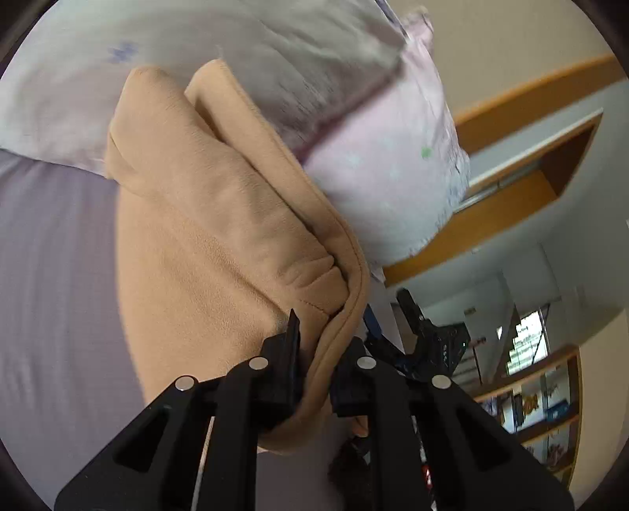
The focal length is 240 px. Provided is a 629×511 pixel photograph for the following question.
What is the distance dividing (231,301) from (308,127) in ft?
0.770

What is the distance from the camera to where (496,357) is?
8.936ft

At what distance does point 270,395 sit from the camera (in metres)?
0.069

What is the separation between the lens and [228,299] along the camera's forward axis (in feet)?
0.417

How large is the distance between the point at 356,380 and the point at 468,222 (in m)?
2.013

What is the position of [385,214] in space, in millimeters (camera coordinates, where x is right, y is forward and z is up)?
(118, 376, 72)

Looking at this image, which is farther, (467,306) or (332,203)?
(467,306)

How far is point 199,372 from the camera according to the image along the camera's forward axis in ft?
0.406

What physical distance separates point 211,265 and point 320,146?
233 mm

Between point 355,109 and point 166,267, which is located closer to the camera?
point 166,267

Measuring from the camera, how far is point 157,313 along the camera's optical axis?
0.136 meters

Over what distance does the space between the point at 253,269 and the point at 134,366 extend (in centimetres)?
12.3

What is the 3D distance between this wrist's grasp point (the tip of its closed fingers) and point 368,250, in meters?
0.359

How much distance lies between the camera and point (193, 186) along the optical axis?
10.6cm

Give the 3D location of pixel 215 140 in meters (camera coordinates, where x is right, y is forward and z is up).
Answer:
(-0.049, 0.106, 0.060)

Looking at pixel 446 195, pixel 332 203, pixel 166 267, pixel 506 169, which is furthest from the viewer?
pixel 506 169

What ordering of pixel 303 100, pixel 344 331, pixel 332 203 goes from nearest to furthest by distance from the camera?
1. pixel 344 331
2. pixel 303 100
3. pixel 332 203

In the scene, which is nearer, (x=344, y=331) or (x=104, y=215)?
(x=344, y=331)

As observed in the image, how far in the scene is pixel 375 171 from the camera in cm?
31.6

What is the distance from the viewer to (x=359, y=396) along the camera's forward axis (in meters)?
0.070

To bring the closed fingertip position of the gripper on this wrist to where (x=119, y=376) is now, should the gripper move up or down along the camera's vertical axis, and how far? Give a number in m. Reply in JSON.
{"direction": "down", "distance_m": 0.049}

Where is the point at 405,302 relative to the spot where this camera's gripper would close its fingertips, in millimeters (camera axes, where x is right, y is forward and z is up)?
(97, 109, -11)

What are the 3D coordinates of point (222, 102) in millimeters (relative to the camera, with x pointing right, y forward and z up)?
(-46, 101, 81)

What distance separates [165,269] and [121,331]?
0.217 feet

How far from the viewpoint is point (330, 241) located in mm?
121

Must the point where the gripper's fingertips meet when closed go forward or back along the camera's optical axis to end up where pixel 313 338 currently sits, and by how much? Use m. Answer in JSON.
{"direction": "back", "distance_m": 0.031}

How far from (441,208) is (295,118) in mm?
357
